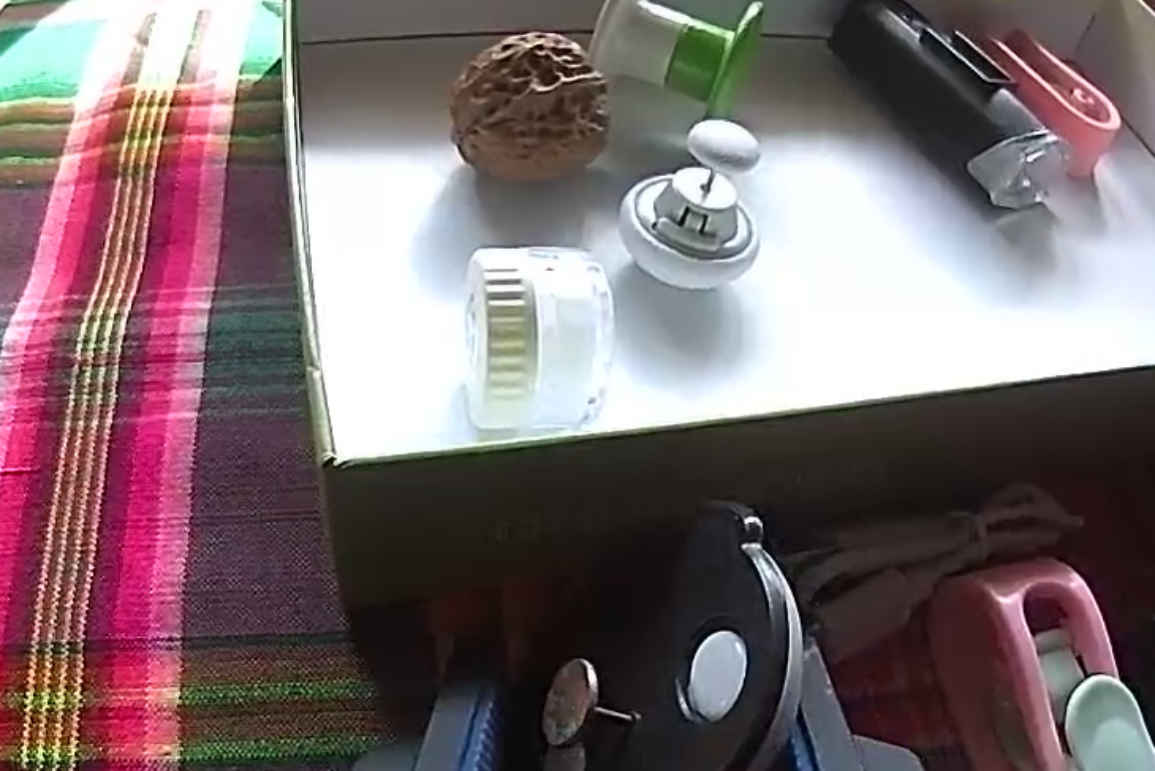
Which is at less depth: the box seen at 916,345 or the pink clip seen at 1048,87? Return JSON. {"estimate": "box"}
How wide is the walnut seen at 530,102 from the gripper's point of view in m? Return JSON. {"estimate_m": 0.029}
